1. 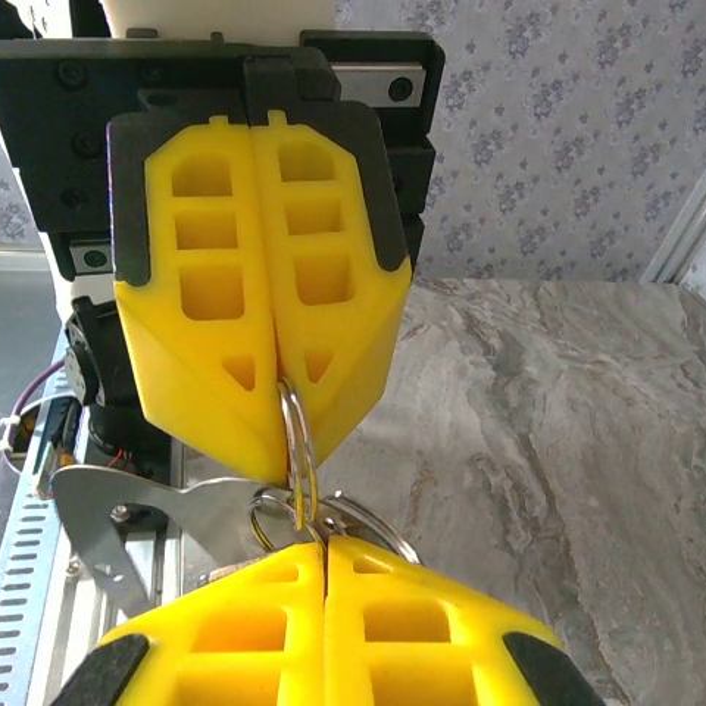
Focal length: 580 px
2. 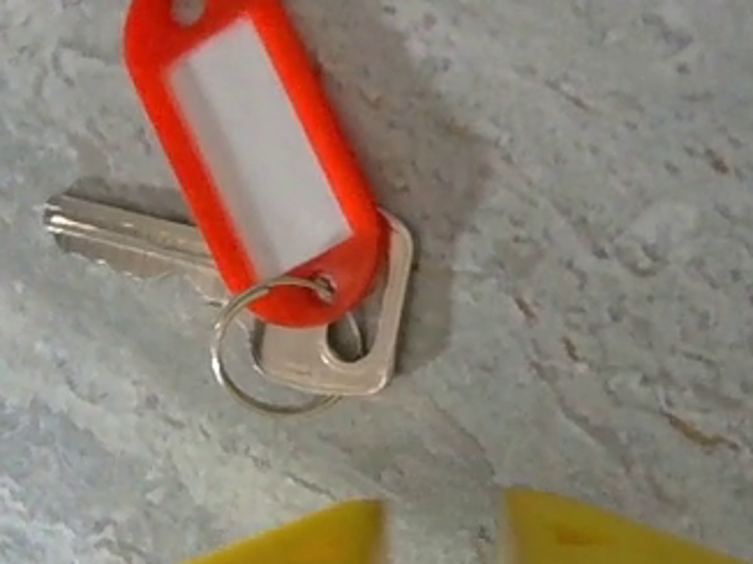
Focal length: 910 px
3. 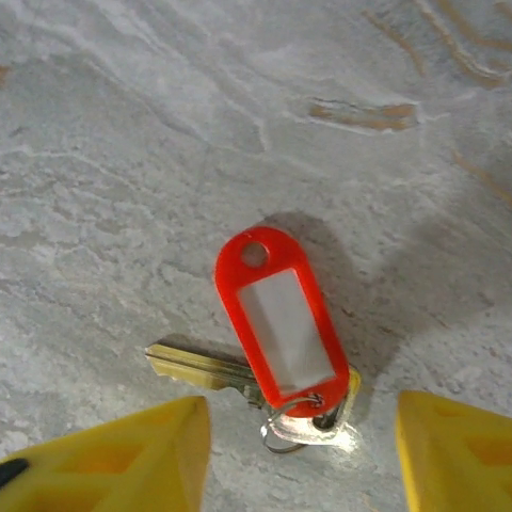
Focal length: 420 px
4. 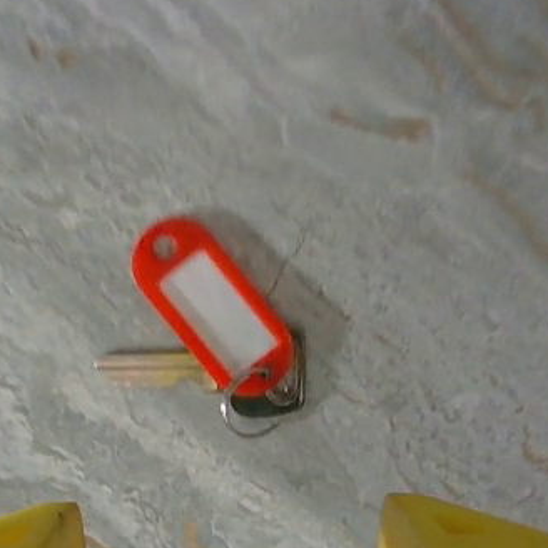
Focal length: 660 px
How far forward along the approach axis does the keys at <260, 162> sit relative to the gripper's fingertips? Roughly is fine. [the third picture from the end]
34 mm
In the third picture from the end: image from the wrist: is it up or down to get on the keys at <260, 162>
up
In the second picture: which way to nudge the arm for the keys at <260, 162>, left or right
left
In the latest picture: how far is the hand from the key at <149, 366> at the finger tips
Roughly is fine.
76 mm
